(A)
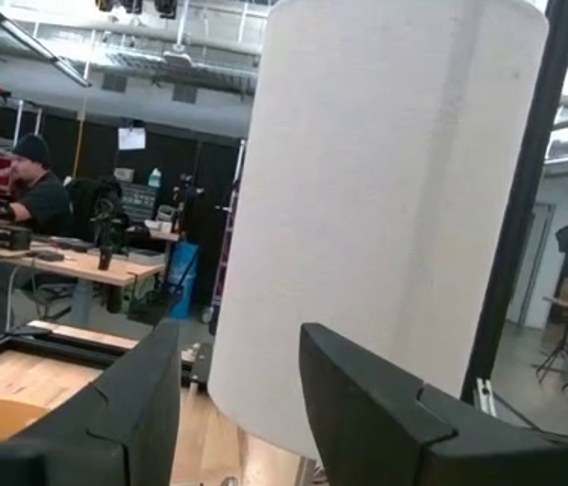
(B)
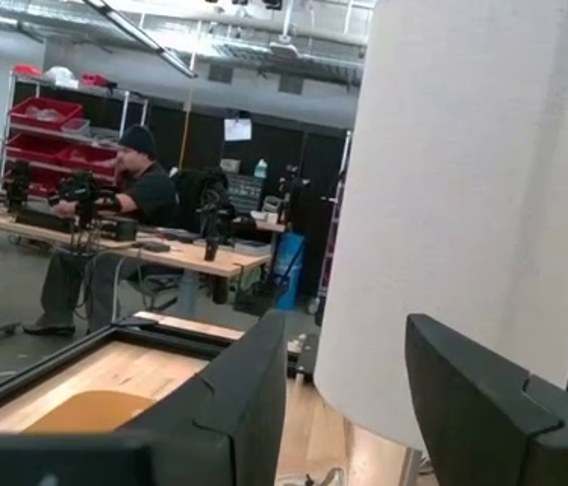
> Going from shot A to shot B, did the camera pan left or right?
Left.
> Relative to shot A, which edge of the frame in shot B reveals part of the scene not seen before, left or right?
Left.
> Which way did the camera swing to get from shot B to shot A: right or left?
Right.
